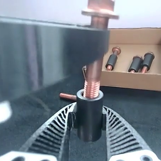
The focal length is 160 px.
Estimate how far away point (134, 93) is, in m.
0.288
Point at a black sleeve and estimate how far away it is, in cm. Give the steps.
Location: (90, 114)
Opposite edges: (75, 115), (102, 116)
Apparent size = sqrt((102 - 75)**2 + (116 - 115)**2) = 27 px
True size ~ 2.0 cm
Depth = focal length * true size / apparent size = 160 * 2.0 / 27 = 11.9 cm
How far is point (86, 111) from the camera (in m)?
0.113
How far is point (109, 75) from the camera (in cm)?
27.8
